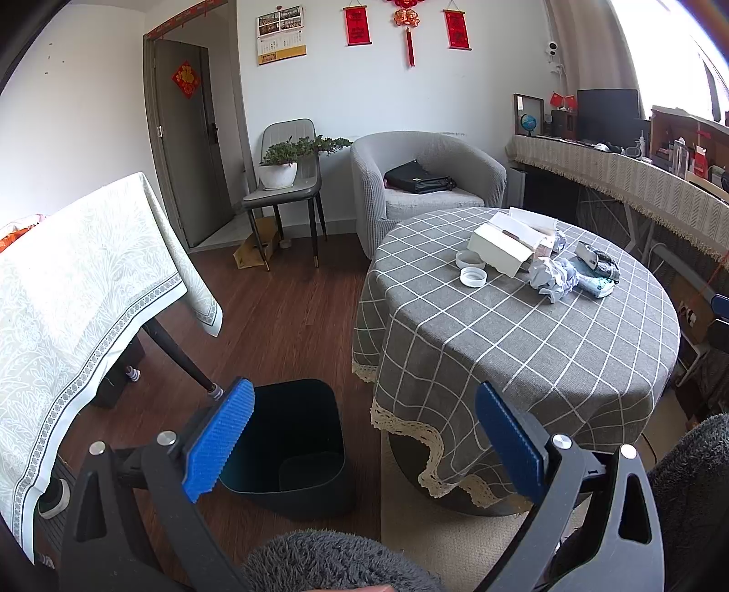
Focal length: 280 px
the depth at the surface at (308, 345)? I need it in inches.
39.5 inches.
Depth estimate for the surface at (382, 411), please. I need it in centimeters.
30.4 centimeters.
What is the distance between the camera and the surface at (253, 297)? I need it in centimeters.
131.4 centimeters.
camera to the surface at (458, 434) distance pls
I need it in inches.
9.3 inches.
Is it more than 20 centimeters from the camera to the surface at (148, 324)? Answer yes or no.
Yes.
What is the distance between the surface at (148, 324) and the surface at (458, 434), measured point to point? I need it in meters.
0.677 meters.
